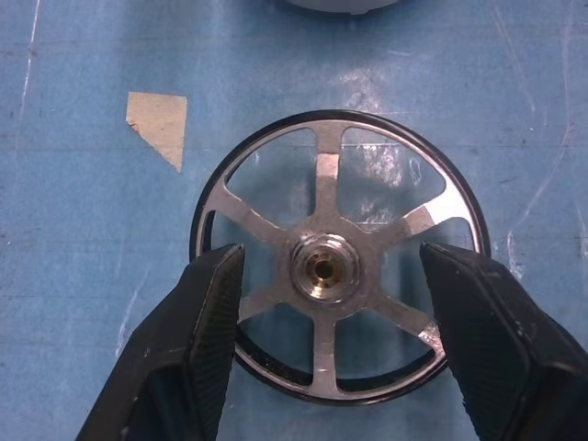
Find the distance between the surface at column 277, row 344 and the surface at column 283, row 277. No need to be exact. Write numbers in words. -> three centimetres
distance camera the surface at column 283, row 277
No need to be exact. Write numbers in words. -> ten centimetres
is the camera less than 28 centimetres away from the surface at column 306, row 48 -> yep
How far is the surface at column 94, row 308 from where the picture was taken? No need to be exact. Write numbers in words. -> thirteen centimetres
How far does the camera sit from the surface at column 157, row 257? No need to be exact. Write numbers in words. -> thirteen centimetres
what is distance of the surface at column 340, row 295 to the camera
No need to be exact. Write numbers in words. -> ten centimetres
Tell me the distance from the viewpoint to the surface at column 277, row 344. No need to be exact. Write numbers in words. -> twelve centimetres
